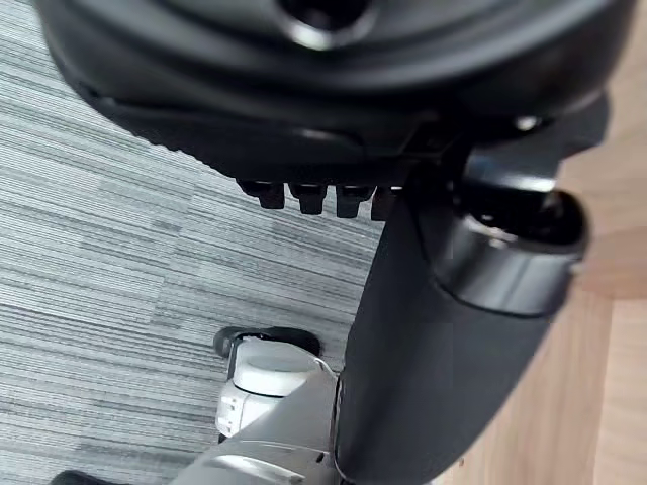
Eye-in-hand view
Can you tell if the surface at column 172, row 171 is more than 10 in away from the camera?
yes

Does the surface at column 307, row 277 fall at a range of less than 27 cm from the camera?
no

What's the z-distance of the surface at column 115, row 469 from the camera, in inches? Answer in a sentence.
Along the camera's viewing axis, the surface at column 115, row 469 is 18.5 in out.

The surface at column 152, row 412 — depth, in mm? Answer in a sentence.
In this image, the depth of the surface at column 152, row 412 is roughly 495 mm.

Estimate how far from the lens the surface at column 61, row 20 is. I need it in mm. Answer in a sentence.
From the viewpoint of this photo, the surface at column 61, row 20 is 37 mm away.

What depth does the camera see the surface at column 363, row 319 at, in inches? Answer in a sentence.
Measured from the camera, the surface at column 363, row 319 is 2.8 in away.

